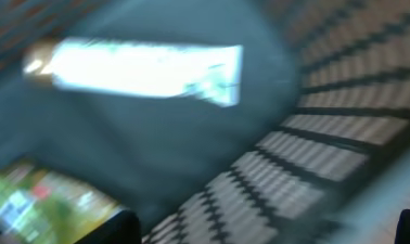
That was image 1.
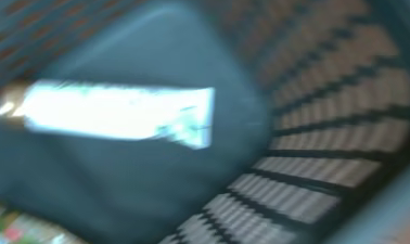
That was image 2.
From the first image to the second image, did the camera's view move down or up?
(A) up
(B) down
(A) up
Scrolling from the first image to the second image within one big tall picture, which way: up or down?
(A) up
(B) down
(A) up
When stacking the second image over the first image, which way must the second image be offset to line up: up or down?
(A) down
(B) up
(B) up
